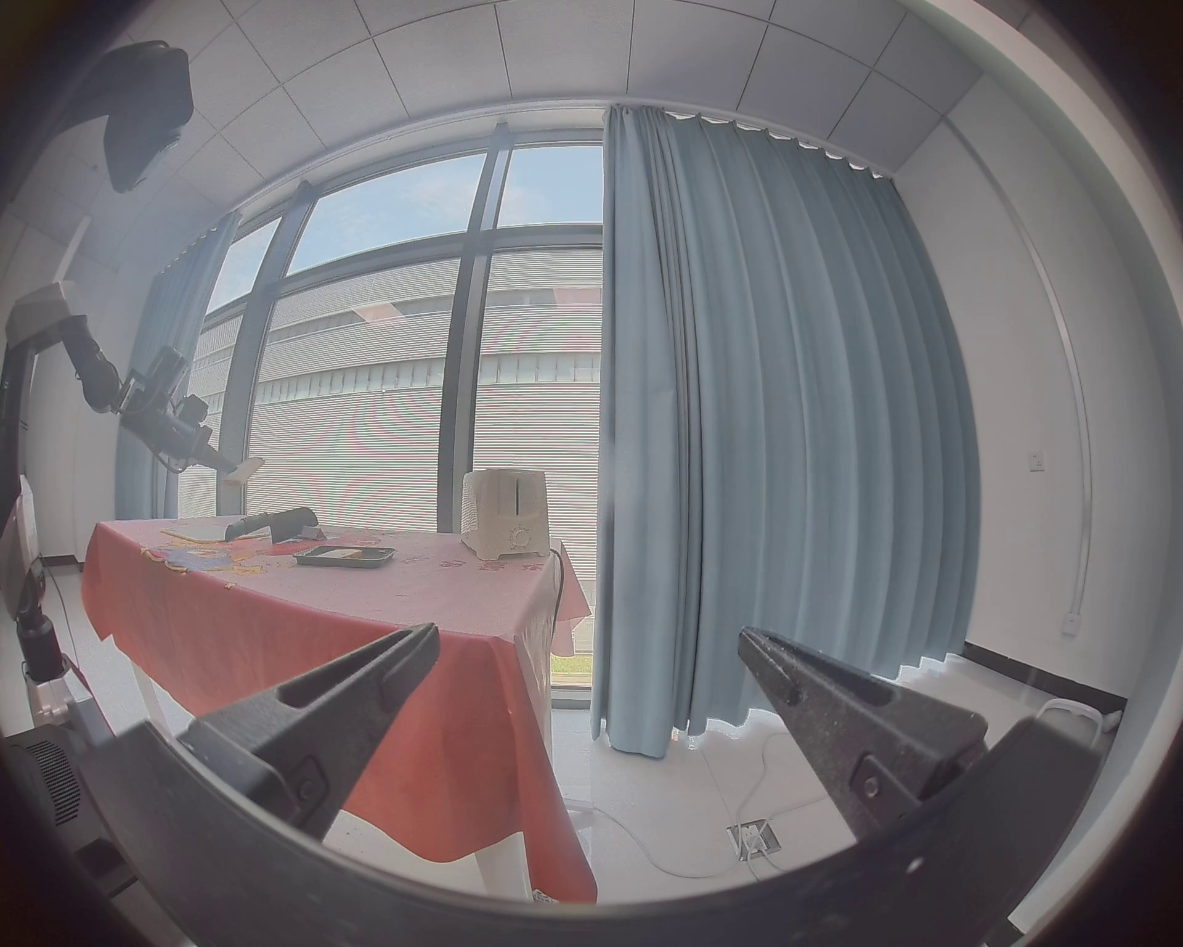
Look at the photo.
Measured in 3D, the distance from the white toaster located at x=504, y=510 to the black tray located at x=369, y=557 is 24.6 cm.
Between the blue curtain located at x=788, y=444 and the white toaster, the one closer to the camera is the white toaster.
